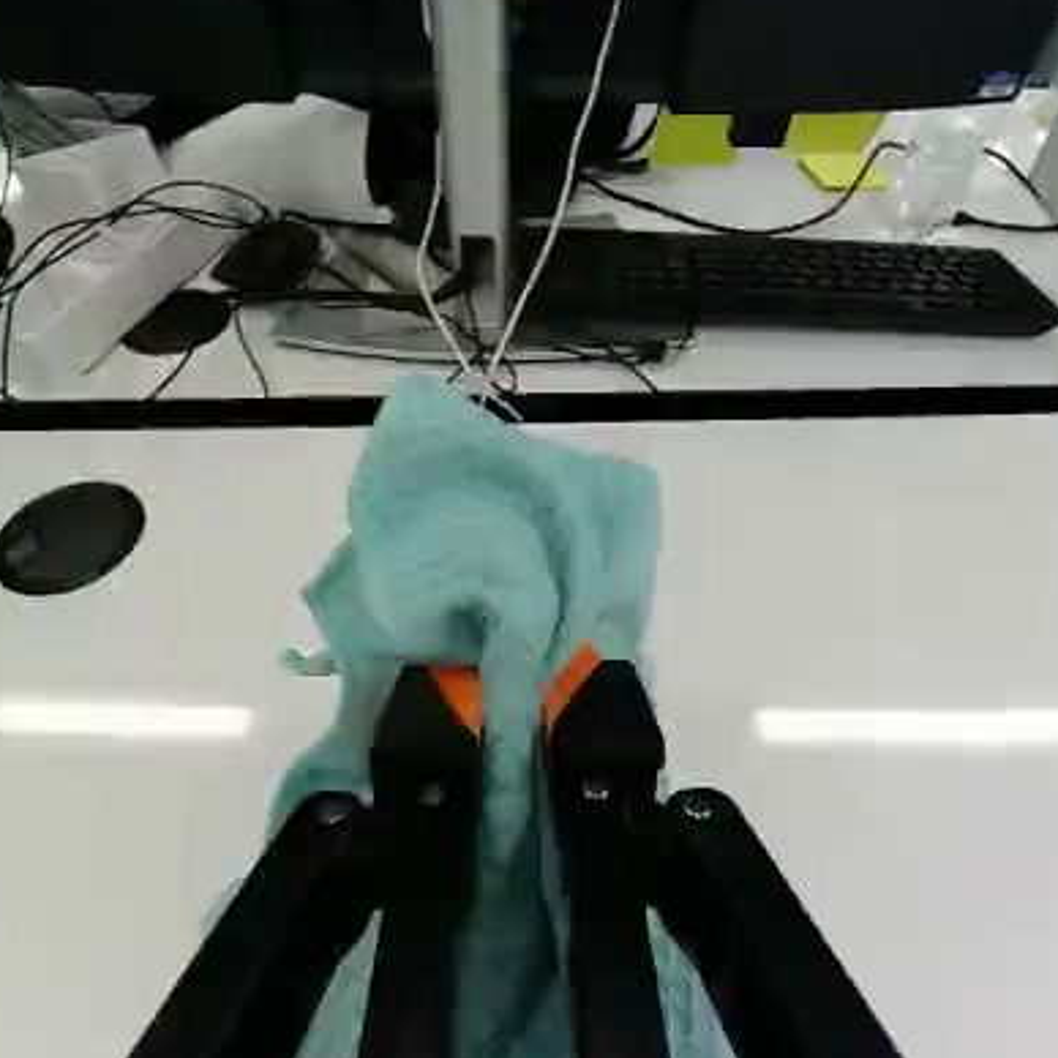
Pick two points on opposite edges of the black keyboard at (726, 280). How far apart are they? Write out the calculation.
True size ≈ 40.8 cm
Opposite edges: (544, 275), (1040, 291)
Size in pixels = sqrt((1040 - 544)^2 + (291 - 275)^2) = 496 px
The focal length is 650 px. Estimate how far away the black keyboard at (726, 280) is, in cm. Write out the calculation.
Depth = focal length * true size / size in pixels = 650 * 40.8 / 496 = 53.5 cm
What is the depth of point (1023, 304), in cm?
51.5
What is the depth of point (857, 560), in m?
0.398
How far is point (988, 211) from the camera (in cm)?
64.5
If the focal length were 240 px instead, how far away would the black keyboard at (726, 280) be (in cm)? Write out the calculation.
Depth = focal length * true size / size in pixels = 240 * 40.8 / 496 = 19.7 cm
